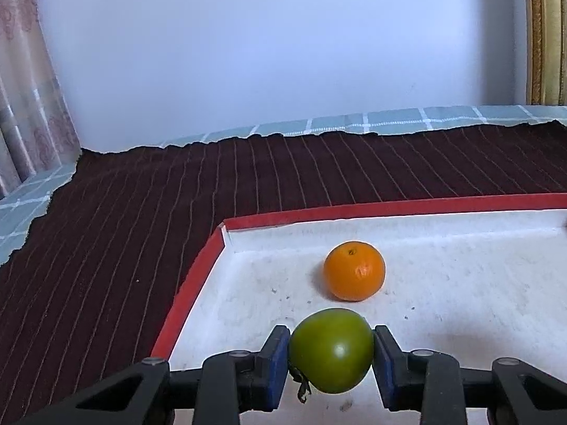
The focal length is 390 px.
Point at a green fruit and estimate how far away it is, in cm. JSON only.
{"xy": [332, 345], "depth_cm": 13.2}
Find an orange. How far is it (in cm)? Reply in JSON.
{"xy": [353, 269], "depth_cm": 25.8}
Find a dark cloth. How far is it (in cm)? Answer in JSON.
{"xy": [79, 302], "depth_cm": 30.4}
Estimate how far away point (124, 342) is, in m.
0.262
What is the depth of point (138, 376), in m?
0.086
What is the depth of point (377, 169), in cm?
43.0
